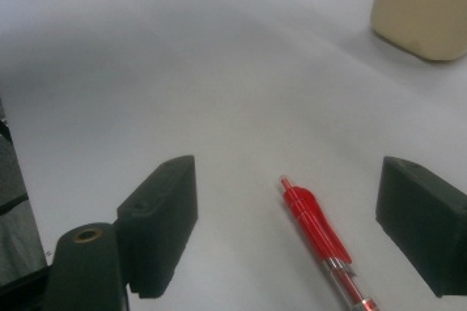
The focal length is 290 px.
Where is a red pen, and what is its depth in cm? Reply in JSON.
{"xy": [330, 251], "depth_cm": 14.4}
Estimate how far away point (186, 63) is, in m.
0.247
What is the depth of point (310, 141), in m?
0.194
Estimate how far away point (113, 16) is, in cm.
29.4
